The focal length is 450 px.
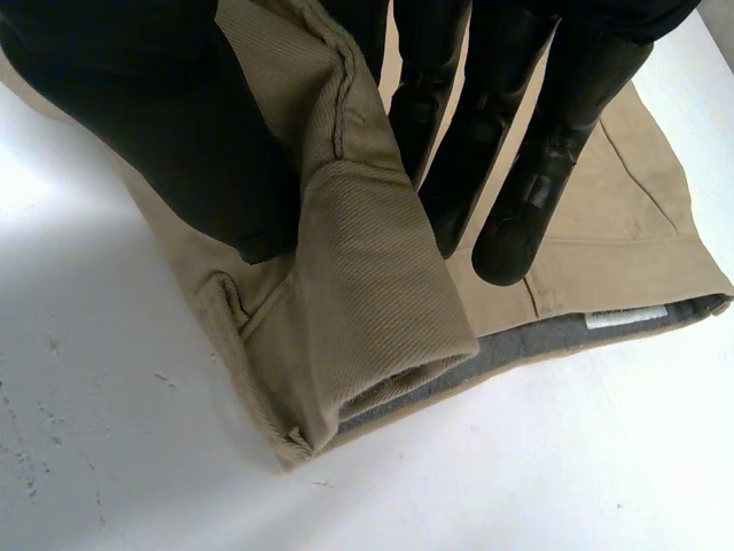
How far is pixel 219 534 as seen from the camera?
0.133 m

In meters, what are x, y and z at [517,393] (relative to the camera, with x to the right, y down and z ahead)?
(0.073, 0.057, 0.212)

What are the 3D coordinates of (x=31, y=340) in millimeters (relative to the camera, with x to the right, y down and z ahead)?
(-94, 19, 127)

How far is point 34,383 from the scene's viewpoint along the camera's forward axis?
124 mm

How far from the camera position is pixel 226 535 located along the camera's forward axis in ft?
0.440

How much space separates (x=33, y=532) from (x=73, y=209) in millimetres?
91

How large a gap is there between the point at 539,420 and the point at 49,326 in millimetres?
201

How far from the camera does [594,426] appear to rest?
23.0 centimetres

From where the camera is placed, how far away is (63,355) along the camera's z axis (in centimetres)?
12.9

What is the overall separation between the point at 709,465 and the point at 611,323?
105mm

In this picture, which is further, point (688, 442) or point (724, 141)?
point (724, 141)

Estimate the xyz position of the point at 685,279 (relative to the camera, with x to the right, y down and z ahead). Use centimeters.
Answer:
(22.0, 0.5, 30.6)

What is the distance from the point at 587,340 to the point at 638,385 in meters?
0.047

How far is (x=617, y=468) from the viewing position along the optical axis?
22.9cm

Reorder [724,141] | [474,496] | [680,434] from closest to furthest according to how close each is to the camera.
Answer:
[474,496] < [680,434] < [724,141]

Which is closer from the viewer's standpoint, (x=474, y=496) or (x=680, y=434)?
(x=474, y=496)

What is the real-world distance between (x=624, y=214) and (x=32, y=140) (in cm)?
32.8

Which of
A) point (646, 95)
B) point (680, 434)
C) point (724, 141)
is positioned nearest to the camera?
point (680, 434)

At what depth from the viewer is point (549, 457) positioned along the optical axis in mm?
209

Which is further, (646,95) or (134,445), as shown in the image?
(646,95)

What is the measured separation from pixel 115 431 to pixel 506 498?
0.153 m

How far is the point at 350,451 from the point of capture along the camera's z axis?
162 mm

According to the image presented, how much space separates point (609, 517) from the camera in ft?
0.707
